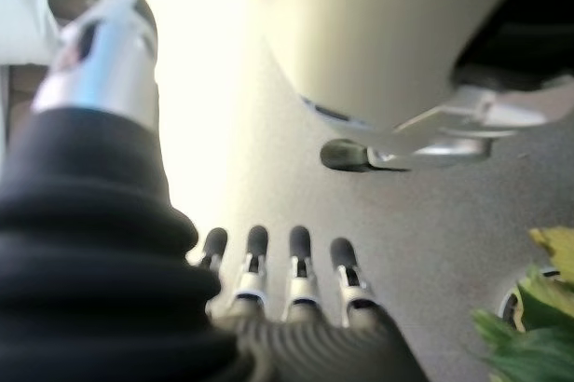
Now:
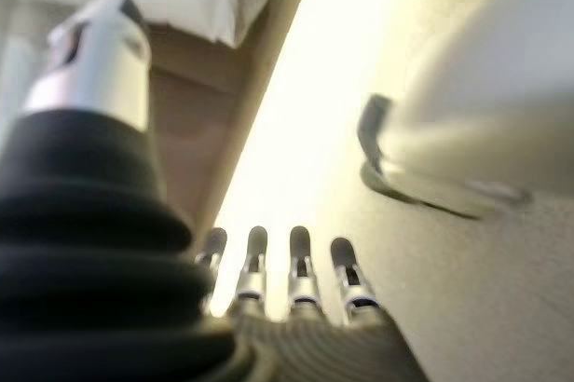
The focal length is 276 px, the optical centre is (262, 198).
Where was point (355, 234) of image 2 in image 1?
[251, 183]
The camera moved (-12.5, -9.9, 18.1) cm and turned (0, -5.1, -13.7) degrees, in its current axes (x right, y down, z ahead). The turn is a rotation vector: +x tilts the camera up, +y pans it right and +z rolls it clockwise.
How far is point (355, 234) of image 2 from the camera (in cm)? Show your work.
Match in image 1: (251, 183)
Lens distortion: small
Without the rotation = (251, 183) rotated by (0, 5.1, 13.7) degrees = (279, 184)
Disparity in x = 279 - 355 = -76 px
Pixels from centre = 279 - 262 = 17 px
Depth = (focal length * move right - pixels from centre * move ahead) / disparity = (276 * (-12.5) - 17 * 18.1) / (-76) = (-3450 - 307.7) / (-76) = -3757.7 / (-76) = 49.4 cm
